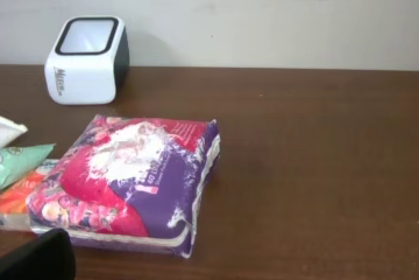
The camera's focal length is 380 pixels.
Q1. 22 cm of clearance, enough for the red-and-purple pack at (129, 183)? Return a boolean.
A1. true

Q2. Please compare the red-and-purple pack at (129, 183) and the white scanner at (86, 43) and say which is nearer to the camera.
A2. Between the red-and-purple pack at (129, 183) and the white scanner at (86, 43), the lens is nearest to the red-and-purple pack.

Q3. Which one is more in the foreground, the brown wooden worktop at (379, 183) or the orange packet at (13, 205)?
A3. From the camera's viewpoint, the closer of the brown wooden worktop at (379, 183) and the orange packet at (13, 205) is the orange packet.

